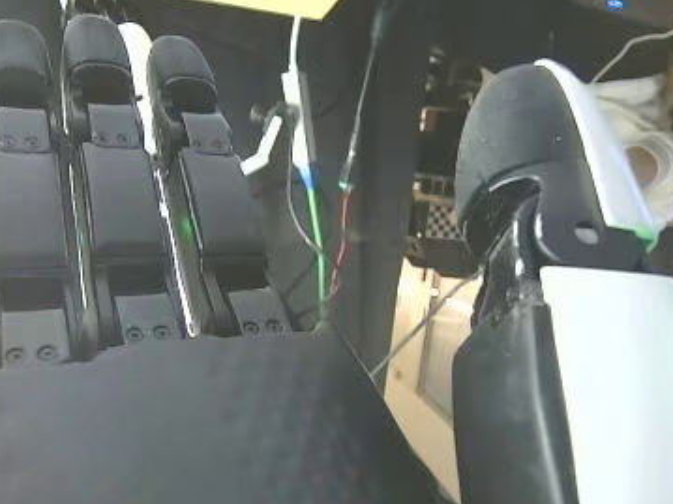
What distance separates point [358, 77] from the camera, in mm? approx. 1080 mm
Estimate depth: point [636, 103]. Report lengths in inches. approx. 59.5 in
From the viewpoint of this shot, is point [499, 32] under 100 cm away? no
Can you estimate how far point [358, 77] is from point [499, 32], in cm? approx. 55.4 cm
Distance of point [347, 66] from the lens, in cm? approx. 106.1 cm
